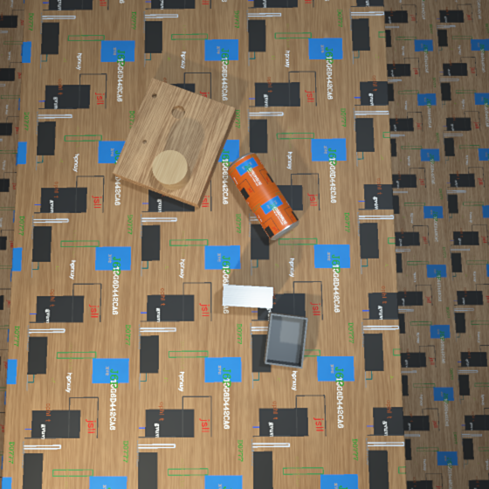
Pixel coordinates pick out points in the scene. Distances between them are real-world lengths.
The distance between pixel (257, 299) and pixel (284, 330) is 8.6 centimeters.
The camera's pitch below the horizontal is 84°.
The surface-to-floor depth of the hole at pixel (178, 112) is 0.8 centimeters.
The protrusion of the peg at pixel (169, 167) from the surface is 3.5 centimeters.
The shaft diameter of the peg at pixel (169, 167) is 5.2 centimeters.
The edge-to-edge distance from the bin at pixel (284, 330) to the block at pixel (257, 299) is 0.9 centimeters.
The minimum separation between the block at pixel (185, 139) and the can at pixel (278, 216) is 2.3 centimeters.
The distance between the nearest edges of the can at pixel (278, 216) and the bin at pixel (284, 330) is 11.2 centimeters.
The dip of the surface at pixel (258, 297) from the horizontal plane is 0°.
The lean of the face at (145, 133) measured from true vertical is 90°.
